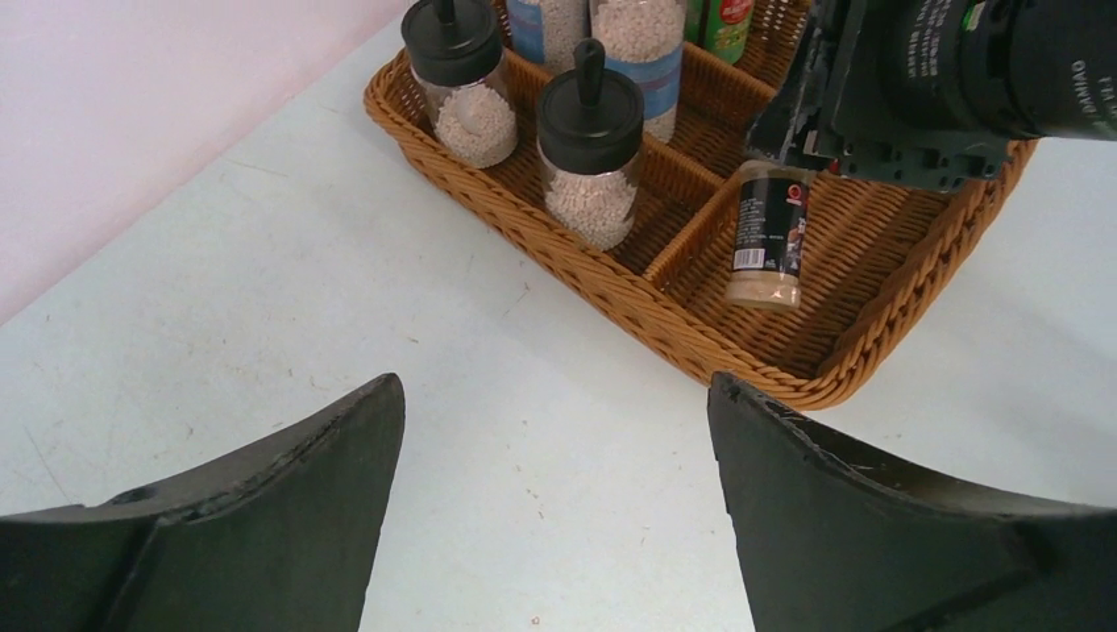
the black cap near [592, 99] vs the brown wicker tray closest	black cap
the black cap near [592, 99] est. width (cm)	6.5
